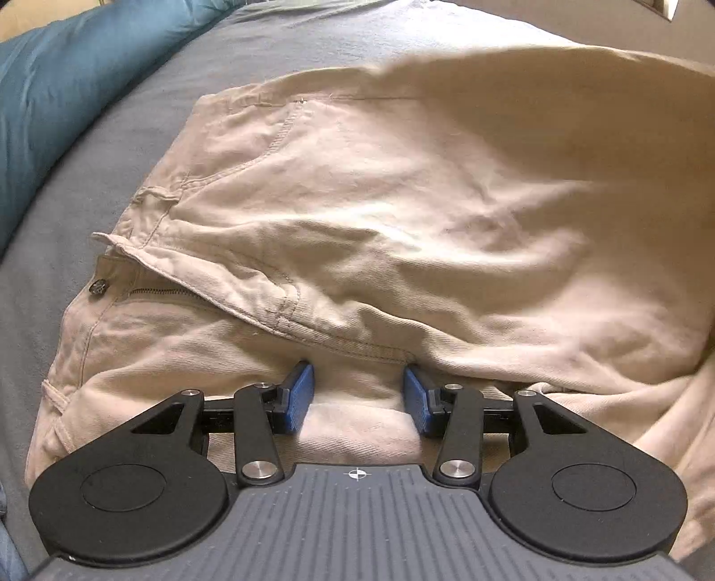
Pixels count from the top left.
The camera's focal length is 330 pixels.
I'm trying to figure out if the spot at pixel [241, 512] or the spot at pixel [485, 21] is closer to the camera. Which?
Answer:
spot at pixel [241, 512]
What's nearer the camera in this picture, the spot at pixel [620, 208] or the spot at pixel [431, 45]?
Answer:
spot at pixel [620, 208]
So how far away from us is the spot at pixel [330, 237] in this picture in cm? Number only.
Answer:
15.4
